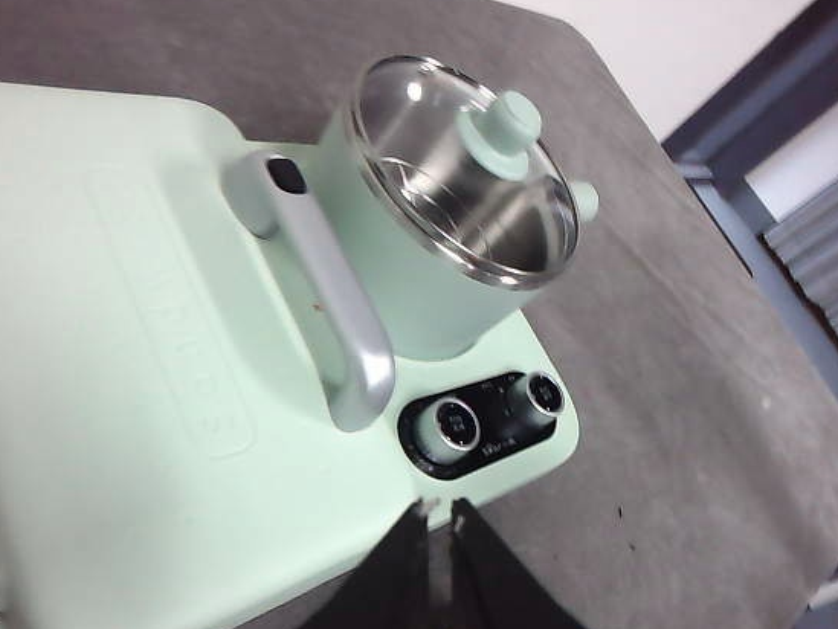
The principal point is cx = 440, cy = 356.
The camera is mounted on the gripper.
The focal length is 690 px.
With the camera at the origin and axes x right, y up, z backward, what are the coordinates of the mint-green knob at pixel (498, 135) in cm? [3.0, 11.6, -36.3]
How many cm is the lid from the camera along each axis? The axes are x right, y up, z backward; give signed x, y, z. [3.0, 9.7, -36.5]
